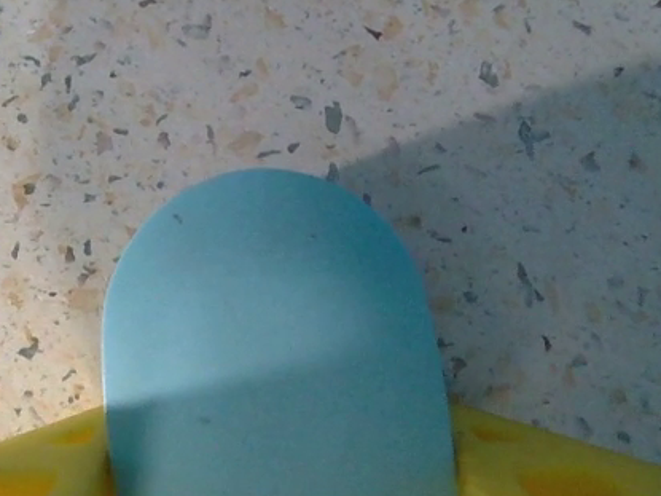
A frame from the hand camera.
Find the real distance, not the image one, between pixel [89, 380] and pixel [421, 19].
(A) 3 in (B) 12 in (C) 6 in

(A) 3 in

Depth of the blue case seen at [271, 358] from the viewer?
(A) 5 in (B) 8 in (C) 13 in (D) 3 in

(D) 3 in

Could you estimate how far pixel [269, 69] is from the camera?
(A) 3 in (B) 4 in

(B) 4 in

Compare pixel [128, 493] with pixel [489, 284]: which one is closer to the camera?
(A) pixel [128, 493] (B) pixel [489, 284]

(A) pixel [128, 493]

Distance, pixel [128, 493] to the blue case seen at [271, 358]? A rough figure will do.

1 in

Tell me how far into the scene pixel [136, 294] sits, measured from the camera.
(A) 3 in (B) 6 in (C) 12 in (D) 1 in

(A) 3 in

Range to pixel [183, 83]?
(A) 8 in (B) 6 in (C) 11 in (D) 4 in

(D) 4 in

